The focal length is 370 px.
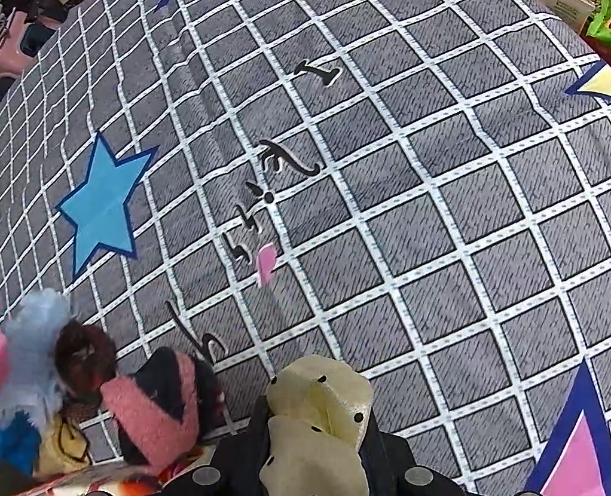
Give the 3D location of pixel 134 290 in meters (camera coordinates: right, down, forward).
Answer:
(-0.125, 0.027, 0.248)

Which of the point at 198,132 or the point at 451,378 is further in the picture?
the point at 198,132

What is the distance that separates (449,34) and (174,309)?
0.835 ft

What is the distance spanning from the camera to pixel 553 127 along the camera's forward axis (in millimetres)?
165

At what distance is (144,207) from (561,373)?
0.290 metres

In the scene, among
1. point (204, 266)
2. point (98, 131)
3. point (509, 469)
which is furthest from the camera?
point (98, 131)

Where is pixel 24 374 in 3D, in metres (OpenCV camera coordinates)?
(-0.191, 0.075, 0.184)

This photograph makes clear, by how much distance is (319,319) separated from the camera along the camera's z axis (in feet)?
0.651

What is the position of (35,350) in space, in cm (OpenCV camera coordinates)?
(-19.1, 6.3, 20.1)

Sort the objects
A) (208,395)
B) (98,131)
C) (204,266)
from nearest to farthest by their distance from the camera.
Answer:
1. (208,395)
2. (204,266)
3. (98,131)

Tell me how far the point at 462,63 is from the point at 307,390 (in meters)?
0.204

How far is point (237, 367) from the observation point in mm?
212

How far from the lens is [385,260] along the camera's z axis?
19.1cm

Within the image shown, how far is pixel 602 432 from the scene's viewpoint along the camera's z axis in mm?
133

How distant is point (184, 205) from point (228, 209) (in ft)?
0.121

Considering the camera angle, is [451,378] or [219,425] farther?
[219,425]

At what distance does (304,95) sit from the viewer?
22.3cm

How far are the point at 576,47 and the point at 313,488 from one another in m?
0.268

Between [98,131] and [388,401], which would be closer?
[388,401]

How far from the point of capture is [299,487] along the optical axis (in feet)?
0.230

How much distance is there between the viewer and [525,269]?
0.167 m

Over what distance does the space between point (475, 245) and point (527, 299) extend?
0.039 metres

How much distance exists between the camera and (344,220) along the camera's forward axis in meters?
0.199
